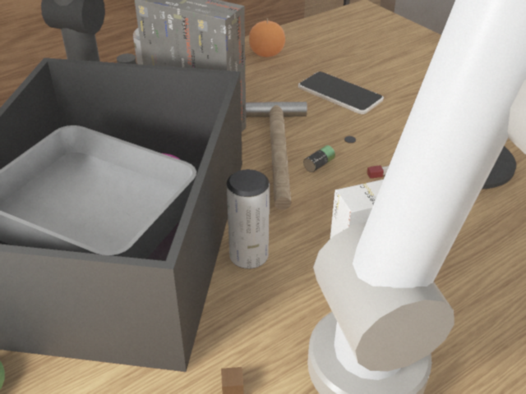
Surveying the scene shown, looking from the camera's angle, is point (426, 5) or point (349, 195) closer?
point (349, 195)

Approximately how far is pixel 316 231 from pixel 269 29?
53.5cm

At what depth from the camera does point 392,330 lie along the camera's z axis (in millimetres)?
578

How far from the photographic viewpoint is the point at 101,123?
98.6 cm

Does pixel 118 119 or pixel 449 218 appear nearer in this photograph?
pixel 449 218

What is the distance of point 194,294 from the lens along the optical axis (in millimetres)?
714

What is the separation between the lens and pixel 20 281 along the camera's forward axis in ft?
2.112

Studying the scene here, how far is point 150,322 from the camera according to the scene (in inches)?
25.89

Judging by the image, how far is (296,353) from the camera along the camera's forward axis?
2.392 feet

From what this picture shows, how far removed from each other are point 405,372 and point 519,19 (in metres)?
0.397

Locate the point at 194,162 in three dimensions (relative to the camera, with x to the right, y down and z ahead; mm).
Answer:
(-112, -56, 1011)

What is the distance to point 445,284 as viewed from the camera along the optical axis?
2.669ft

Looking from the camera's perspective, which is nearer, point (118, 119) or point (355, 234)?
point (355, 234)

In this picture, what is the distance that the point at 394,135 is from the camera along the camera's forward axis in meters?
1.079

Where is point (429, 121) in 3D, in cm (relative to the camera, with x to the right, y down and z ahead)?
(13.2, -6.0, 49.1)

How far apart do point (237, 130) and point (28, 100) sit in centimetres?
30.2

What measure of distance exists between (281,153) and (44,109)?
0.368 m
